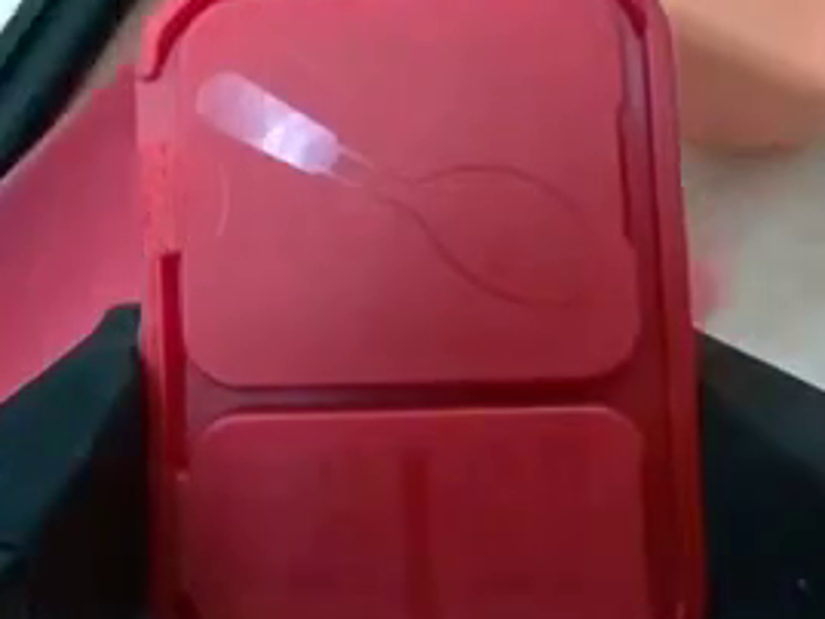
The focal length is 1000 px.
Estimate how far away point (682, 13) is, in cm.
19.8
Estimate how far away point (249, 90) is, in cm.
9.2
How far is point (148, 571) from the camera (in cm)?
8.7
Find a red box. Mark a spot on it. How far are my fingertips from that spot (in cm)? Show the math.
Where the fingertips would meet: pixel (389, 357), depth ~ 11.0 cm
Red box: pixel (418, 314), depth ~ 8.8 cm
Forward = object depth - fingertip depth = 8.8 - 11.0 = -2.2 cm
Right of the fingertips ~ 0.1 cm
Down from the fingertips ~ -0.8 cm
Total distance = sqrt(forward**2 + right**2 + down**2) = sqrt((-2.2)**2 + 0.1**2 + (-0.8)**2) = 2.3 cm
